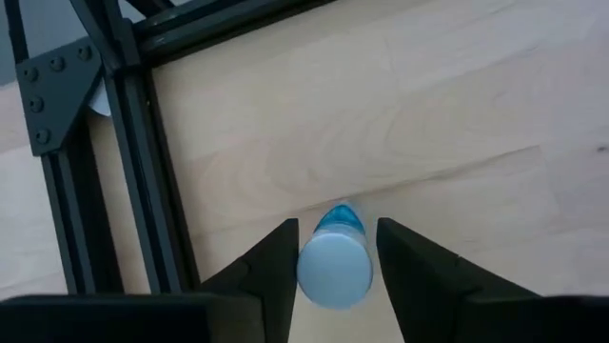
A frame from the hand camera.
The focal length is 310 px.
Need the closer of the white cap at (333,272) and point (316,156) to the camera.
The white cap at (333,272) is nearer the lens.
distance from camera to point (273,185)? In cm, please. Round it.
The camera is 19 centimeters from point (273,185).
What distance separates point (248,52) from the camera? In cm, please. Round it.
Point (248,52) sits about 19 centimeters away.
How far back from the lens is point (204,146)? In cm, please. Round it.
I'd estimate 20 centimeters.
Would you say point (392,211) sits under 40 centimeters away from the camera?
yes
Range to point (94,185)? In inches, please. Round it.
Depth: 8 inches.
